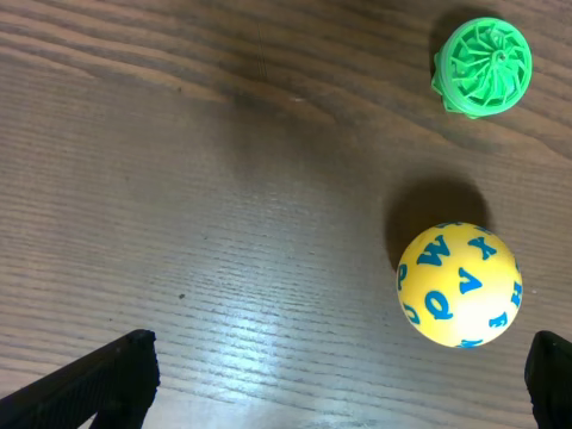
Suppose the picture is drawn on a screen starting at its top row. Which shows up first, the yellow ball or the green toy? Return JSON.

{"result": "the green toy"}

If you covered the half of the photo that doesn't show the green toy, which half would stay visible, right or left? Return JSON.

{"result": "right"}

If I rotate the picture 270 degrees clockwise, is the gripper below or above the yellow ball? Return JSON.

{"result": "below"}

